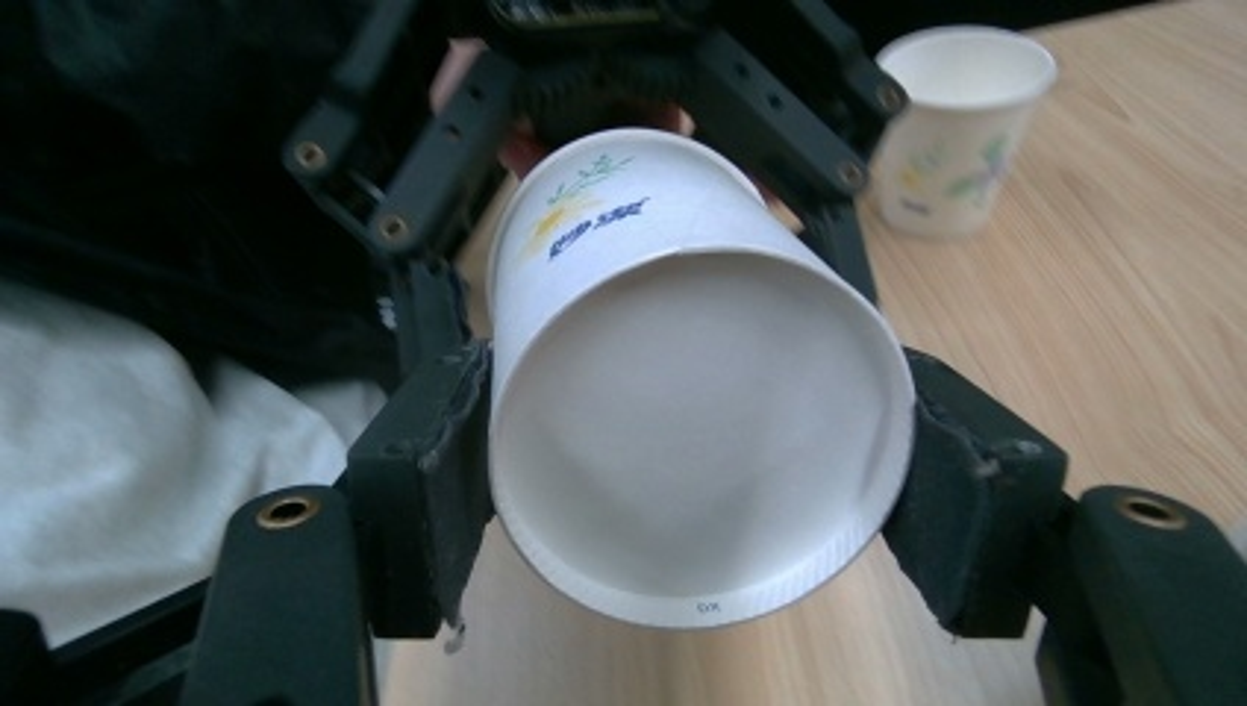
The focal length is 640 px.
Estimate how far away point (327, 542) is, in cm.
6.2
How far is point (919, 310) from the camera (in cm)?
29.8
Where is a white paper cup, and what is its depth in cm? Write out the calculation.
Location: (704, 419)
Edges: (496, 380), (908, 374)
Size in pixels = √((908 - 496)² + (380 - 374)²) = 412 px
True size ≈ 4.9 cm
Distance = focal length × true size / size in pixels = 640 × 4.9 / 412 = 7.6 cm
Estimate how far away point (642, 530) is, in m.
0.08
